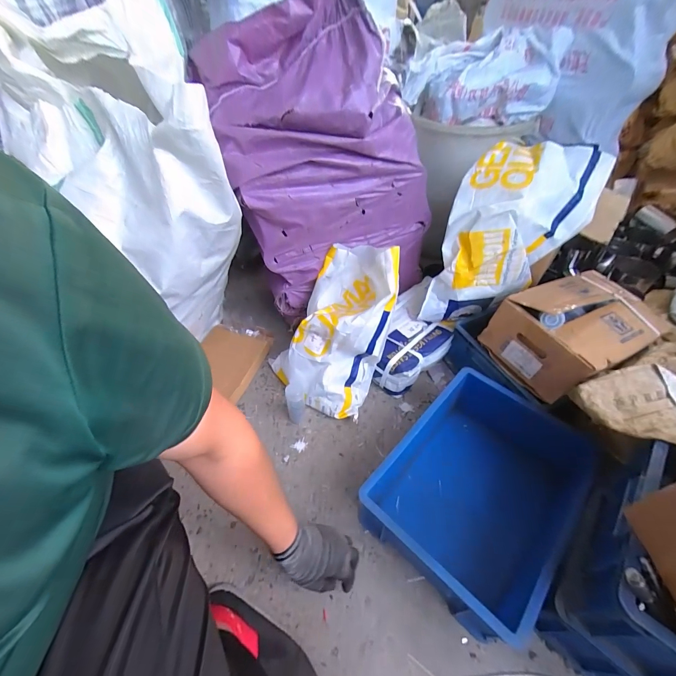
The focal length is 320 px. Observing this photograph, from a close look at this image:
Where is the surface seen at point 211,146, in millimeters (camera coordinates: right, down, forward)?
(-198, -300, 507)

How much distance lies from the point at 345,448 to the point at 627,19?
1.28 metres

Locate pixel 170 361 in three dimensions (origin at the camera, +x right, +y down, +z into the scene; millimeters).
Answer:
(-128, 18, 248)

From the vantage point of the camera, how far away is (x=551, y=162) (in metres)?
0.71

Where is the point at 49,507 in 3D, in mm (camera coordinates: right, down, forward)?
(-153, 90, 171)

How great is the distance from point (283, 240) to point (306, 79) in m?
0.31

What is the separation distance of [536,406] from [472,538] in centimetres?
29.7

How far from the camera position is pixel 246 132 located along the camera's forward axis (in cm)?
63.8

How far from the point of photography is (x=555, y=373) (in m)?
0.65

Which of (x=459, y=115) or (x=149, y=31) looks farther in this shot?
(x=459, y=115)

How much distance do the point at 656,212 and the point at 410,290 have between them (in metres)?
0.97

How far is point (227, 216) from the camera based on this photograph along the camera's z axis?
612 millimetres

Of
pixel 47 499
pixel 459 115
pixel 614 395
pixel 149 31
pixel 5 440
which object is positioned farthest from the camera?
pixel 459 115

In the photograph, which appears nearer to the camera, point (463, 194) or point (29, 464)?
point (29, 464)

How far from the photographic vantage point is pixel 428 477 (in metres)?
0.72

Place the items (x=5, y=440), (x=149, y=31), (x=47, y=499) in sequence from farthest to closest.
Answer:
(x=149, y=31), (x=47, y=499), (x=5, y=440)

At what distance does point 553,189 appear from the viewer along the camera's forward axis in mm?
704

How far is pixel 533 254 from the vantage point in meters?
0.78

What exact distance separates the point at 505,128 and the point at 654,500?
1001 mm

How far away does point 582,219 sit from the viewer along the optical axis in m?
0.73

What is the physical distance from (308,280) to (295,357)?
0.740ft

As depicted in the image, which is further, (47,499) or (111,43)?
(111,43)

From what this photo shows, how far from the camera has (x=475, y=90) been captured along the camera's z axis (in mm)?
923
